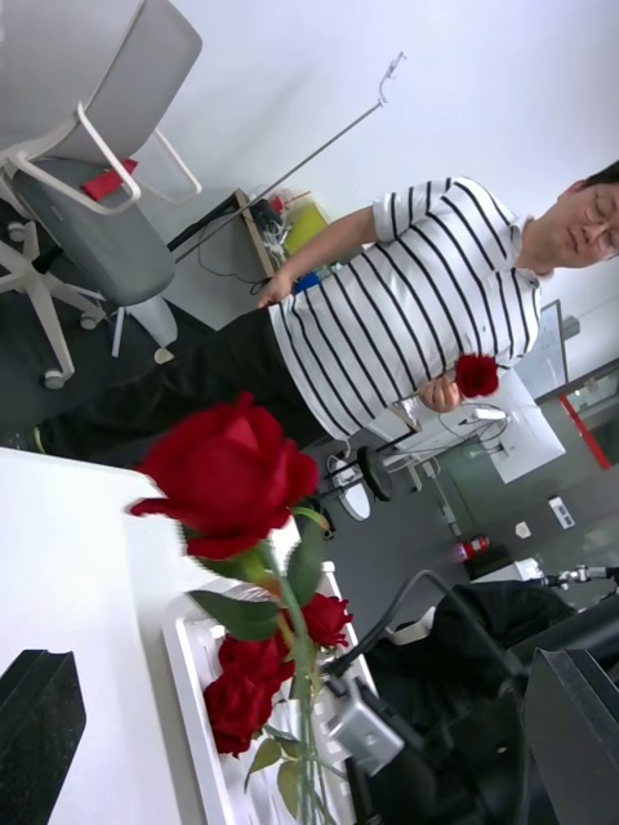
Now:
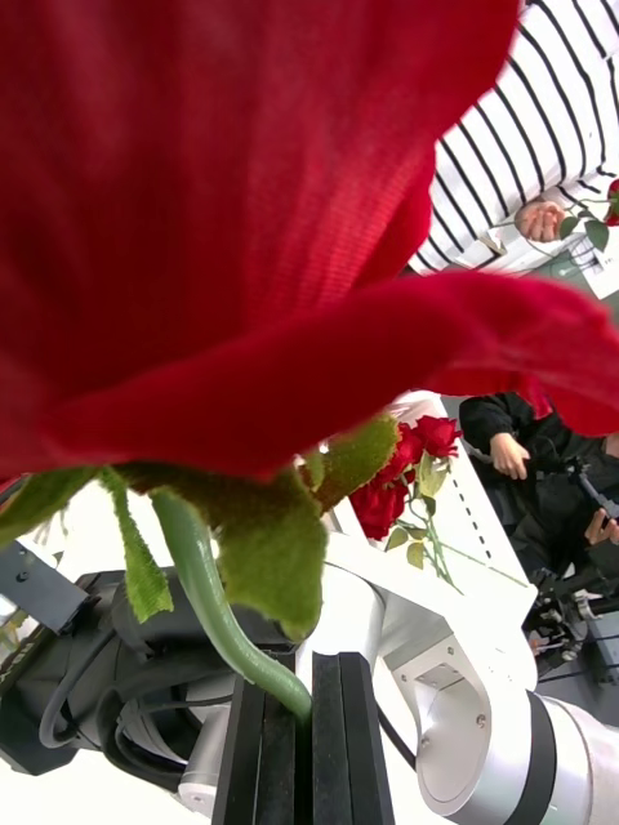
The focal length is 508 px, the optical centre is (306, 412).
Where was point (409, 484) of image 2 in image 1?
[284, 679]
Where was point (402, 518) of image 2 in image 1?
[273, 725]
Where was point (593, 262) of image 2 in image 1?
[499, 448]
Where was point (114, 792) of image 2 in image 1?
out of view
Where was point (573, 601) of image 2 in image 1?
out of view
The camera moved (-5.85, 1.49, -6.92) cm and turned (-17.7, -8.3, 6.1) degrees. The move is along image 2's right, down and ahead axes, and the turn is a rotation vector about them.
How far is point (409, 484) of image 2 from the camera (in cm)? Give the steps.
In image 1: (284, 679)
Lens distortion: small
Without the rotation = (284, 679) rotated by (17.7, 8.3, -6.1) degrees = (375, 500)
Disparity in x = 375 - 409 = -34 px
Pixels from centre = 375 - 306 = 69 px
Depth = (focal length * move right - pixels from centre * move ahead) / disparity = (508 * (-5.85) - 69 * (-6.92)) / (-34) = (-2971.8 - (-477.48)) / (-34) = -2494.32 / (-34) = 73.4 cm
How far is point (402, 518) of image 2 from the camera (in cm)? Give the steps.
In image 1: (273, 725)
Lens distortion: small
Without the rotation = (273, 725) rotated by (17.7, 8.3, -6.1) degrees = (368, 537)
Disparity in x = 368 - 402 = -34 px
Pixels from centre = 368 - 306 = 62 px
Depth = (focal length * move right - pixels from centre * move ahead) / disparity = (508 * (-5.85) - 62 * (-6.92)) / (-34) = (-2971.8 - (-429.04)) / (-34) = -2542.76 / (-34) = 74.8 cm
